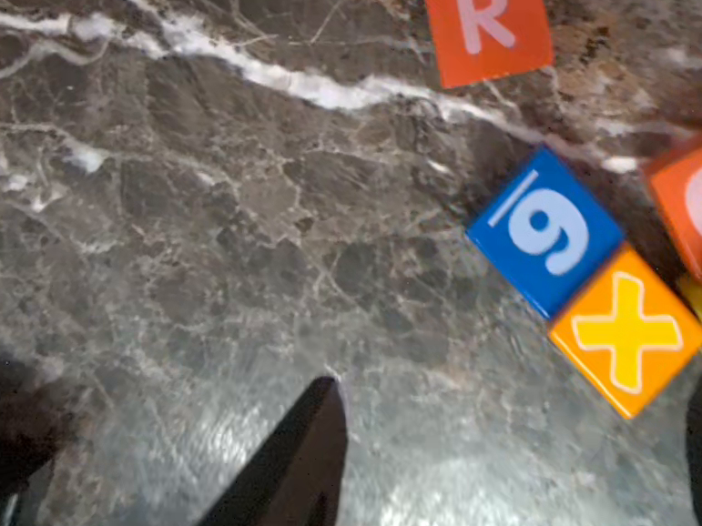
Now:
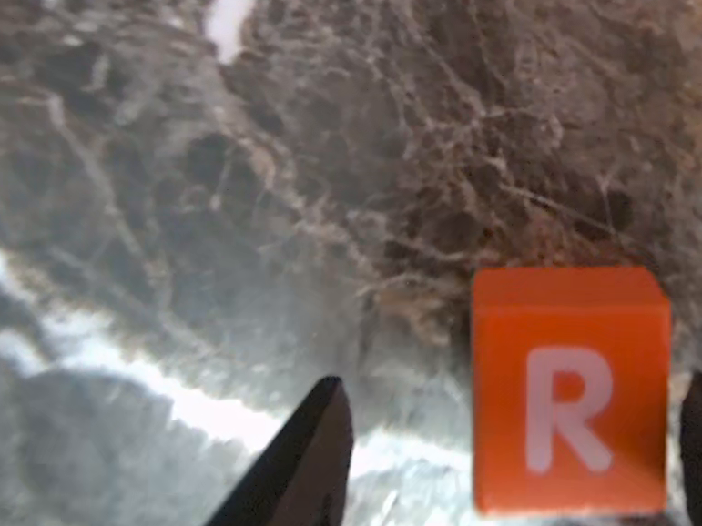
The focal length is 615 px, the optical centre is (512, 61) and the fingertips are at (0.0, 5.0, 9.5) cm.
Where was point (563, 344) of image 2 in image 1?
out of view
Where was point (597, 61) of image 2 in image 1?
out of view
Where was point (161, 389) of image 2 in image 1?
[235, 61]
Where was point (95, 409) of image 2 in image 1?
[195, 77]
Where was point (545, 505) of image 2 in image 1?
[481, 76]
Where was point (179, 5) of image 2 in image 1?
out of view
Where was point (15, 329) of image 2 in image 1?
[145, 30]
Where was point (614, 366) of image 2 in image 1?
out of view
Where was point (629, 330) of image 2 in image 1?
out of view
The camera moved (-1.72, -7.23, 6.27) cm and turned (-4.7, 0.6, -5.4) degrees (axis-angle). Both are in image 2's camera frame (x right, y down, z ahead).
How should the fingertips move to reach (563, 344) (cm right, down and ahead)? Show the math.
In image 1: out of view, so can't triangulate
Depth by eye ≈ 8.9 cm
Right of the camera ≈ 0.7 cm
Down from the camera ≈ 3.9 cm
Offset = (right, down, depth) - fingertips = (0.7, 3.9, 8.9) - (0.0, 5.0, 9.5) = (0.7, -1.1, -0.6) cm
If I closed now, would that point be between the fingertips? maybe
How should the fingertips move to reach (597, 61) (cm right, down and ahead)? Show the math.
In image 1: out of view, so can't triangulate
Depth by eye ≈ 10.2 cm
Right of the camera = (x - centre x) × depth / focal length = (597 - 512) × 10.2 / 615 = 1.4 cm
Down from the camera = (y - centre y) × depth / focal length = (61 - 61) × 10.2 / 615 = 0.0 cm
Offset = (right, down, depth) - fingertips = (1.4, 0.0, 10.2) - (0.0, 5.0, 9.5) = (1.4, -5.0, 0.7) cm
If I closed now, would that point be between the fingertips? no
